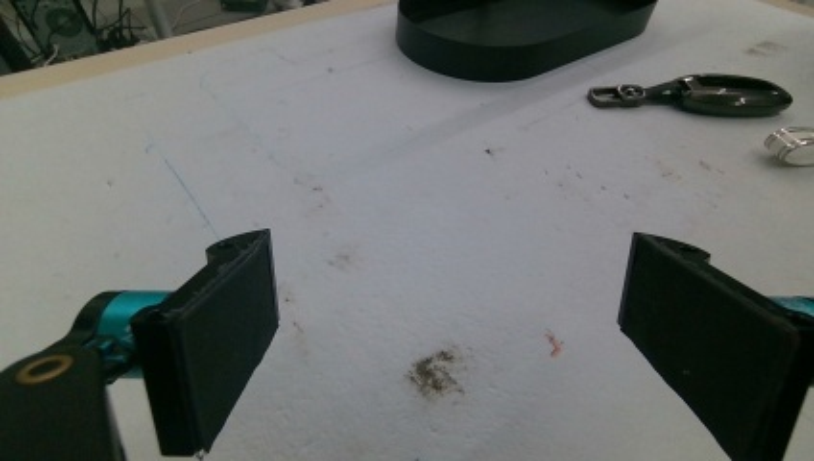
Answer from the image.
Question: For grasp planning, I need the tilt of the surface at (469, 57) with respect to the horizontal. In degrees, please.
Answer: 88

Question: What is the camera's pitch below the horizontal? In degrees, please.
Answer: 47

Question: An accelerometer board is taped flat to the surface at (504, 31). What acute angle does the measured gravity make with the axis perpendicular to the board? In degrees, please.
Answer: 2

